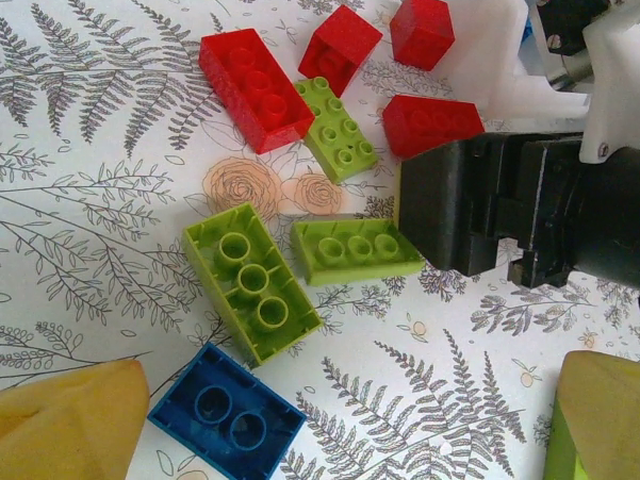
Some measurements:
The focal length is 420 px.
> Straight-line from the fingertips, is the blue lego at (218,410) at most 6 inches away? True or false?
true
> Which vertical direction in the frame gets the lime green lego at (266,310) over to the blue lego at (218,410)?
down
> Based on the image, should the gripper go left or right to approach the lime green lego at (266,310)?
left
> Is a 7 inches forward movement of the gripper going to overshoot the lime green lego at (266,310) with the fingertips? True or false?
true
